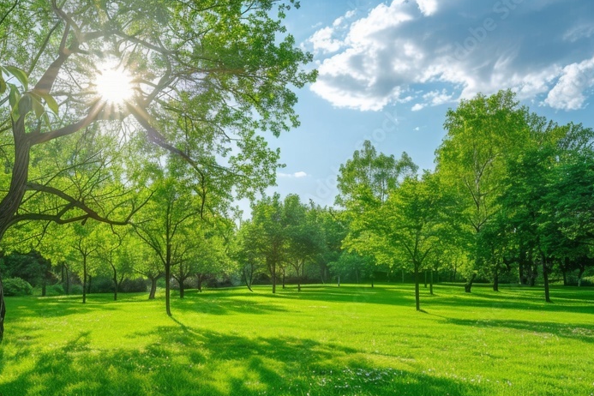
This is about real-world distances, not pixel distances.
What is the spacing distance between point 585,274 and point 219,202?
69937 millimetres

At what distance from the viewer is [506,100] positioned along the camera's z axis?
46.7 metres

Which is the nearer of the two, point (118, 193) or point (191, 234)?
point (118, 193)

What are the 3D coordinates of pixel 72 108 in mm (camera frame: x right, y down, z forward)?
(-8596, -3421, 13394)

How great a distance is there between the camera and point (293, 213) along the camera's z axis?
209 ft

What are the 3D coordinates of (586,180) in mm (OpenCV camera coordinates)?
(21478, -1387, 30727)

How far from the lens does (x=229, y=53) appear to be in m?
11.4

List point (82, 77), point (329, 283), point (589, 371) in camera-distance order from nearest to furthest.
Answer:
point (589, 371), point (82, 77), point (329, 283)

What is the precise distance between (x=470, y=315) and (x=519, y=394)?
18934 mm

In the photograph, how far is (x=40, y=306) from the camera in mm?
26430

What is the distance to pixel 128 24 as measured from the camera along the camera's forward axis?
11.9m

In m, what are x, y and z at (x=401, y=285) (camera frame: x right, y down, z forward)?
(16.72, 14.16, 64.38)

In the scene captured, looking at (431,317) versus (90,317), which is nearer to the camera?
(90,317)

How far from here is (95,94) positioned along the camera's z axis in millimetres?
12499

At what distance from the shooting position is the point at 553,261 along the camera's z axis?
53.3 m

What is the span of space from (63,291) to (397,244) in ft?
154

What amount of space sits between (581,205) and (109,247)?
39.0 m

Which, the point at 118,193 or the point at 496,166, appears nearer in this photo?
the point at 118,193

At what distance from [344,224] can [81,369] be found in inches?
2515

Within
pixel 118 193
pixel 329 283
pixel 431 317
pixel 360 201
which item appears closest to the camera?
pixel 118 193

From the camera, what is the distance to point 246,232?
50344mm

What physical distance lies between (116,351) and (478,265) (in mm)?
37060

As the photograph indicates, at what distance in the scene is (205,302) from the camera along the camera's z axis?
32.2m
